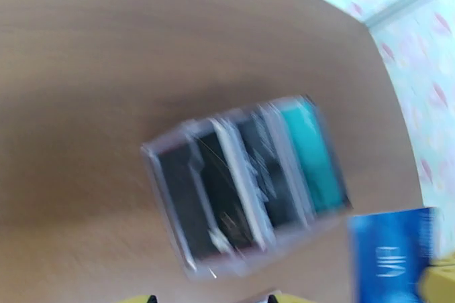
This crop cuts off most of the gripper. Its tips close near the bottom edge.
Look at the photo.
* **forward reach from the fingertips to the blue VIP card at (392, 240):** 3.8 cm.
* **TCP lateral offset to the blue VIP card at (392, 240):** 9.7 cm to the right.
